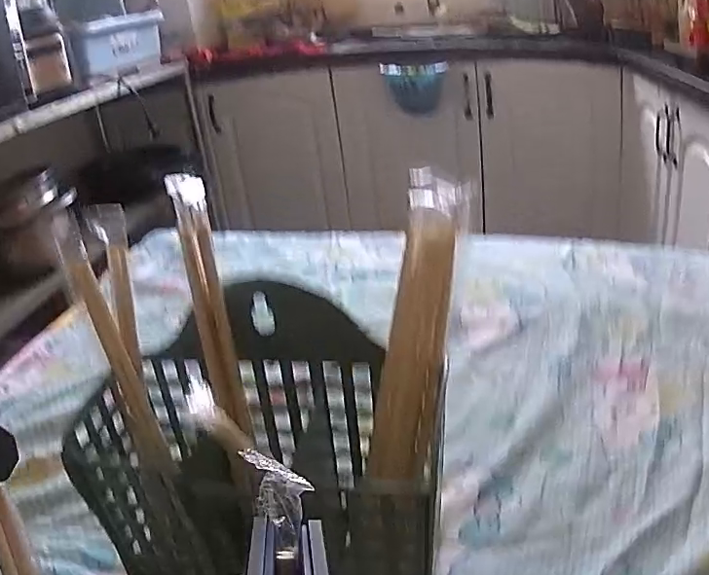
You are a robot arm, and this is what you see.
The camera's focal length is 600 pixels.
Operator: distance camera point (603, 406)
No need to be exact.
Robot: Roughly 41 cm from the viewpoint.
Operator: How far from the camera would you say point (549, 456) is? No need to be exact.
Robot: Point (549, 456) sits about 37 cm away.
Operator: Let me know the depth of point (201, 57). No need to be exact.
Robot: It's roughly 169 cm from the lens.
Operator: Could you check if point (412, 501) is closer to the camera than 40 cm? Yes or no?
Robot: Yes
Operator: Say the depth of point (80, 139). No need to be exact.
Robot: 176 cm.
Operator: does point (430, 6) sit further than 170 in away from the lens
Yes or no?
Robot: No
